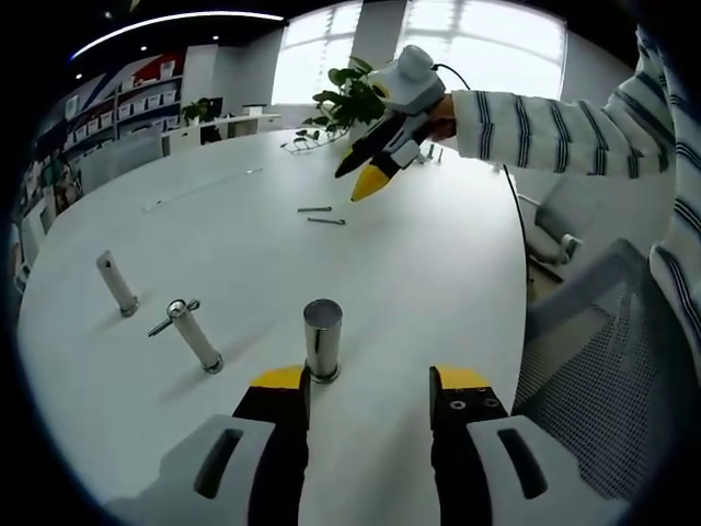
Input: What depth does the camera see the spot at (191, 369) at? Answer in cm. Format: JSON
Output: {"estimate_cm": 12.2}
Input: what is distance of the spot at (240, 426) to the camera
Answer in cm. Format: JSON
Output: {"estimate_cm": 5.3}
Input: Give the depth of the spot at (559, 308) relative to the camera. Answer in cm. Format: JSON
Output: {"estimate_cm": 19.8}
Input: Which is the closer of the two, the spot at (343, 209) or the spot at (300, 328)? Format: JSON
Output: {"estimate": "spot at (300, 328)"}
Input: distance camera the spot at (537, 163)
Answer in cm. Format: JSON
Output: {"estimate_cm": 20.4}
Input: depth from camera for the spot at (504, 364)
Answer in cm. Format: JSON
Output: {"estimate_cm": 17.1}
Input: Measure how far the spot at (559, 308) and the spot at (537, 163) are from each other. Answer in cm. Format: JSON
Output: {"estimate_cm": 17.5}
